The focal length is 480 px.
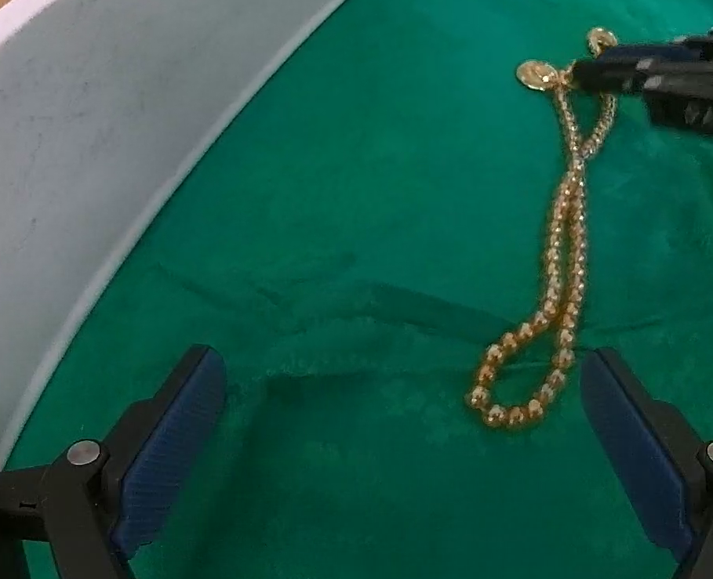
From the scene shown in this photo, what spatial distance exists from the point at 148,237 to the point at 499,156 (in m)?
0.144

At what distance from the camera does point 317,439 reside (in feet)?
0.449

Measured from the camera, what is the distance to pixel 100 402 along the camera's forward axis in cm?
13.4

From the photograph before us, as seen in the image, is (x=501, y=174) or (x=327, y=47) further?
(x=327, y=47)

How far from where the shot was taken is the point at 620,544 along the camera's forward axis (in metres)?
0.125

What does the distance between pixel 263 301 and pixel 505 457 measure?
0.090 metres

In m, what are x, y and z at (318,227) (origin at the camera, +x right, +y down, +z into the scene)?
(-0.013, -0.022, 0.169)

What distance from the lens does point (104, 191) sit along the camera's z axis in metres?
0.126

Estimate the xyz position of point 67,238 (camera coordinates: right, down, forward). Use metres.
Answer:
(-0.081, -0.011, 0.118)

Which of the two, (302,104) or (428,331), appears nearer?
(428,331)

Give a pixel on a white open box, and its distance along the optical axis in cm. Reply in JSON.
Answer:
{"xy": [91, 77], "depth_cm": 9.4}

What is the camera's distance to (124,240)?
15.1cm

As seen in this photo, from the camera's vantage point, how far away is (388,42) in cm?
22.3

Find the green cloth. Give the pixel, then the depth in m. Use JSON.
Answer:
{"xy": [365, 211], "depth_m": 0.174}

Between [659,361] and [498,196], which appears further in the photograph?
[498,196]

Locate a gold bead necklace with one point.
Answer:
(565, 250)

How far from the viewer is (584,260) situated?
173 mm

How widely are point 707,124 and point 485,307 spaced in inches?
4.29

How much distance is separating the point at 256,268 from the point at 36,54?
0.100 meters

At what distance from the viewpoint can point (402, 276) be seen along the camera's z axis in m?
0.163
